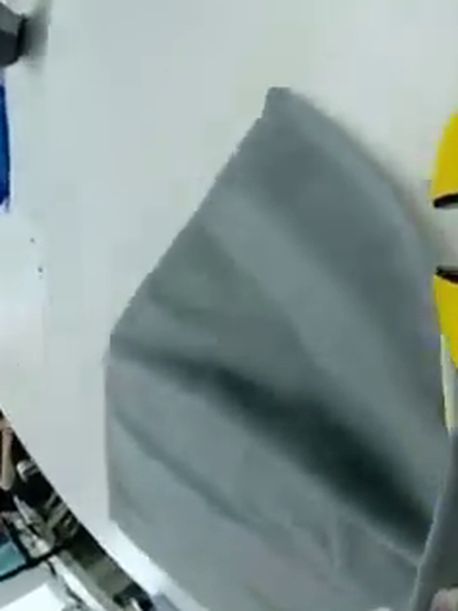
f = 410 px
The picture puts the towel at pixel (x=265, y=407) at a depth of 0.26 m.
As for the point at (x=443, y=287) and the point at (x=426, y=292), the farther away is the point at (x=426, y=292).
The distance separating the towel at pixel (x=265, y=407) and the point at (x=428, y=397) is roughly 0.11 m.
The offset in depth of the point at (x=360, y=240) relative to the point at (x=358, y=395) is -0.03 m.
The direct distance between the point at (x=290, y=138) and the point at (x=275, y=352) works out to 0.12 m.
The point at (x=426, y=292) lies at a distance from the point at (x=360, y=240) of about 0.04 m.
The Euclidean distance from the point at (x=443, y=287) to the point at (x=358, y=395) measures 0.13 m.
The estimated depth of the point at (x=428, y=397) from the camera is 0.19 m.
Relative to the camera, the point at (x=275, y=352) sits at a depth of 0.24 m.
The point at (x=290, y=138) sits 0.19 m from the camera.
